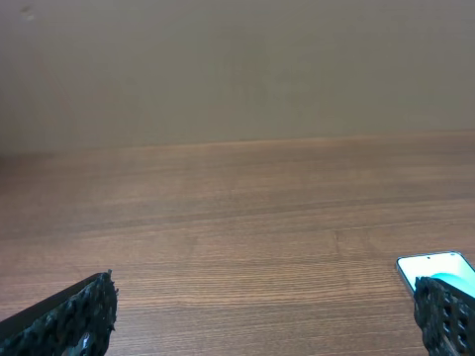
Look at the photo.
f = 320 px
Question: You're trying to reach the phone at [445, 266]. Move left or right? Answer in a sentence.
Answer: Aligning the TCP with the phone at [445, 266] requires a shift to the right.

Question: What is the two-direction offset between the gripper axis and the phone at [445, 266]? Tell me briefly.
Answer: It's 6.8 inches to the right and 5.7 inches down.

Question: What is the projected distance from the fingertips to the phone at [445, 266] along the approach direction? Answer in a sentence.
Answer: Along the tool axis, the phone at [445, 266] sits beyond the tool tip by 6.9 inches.

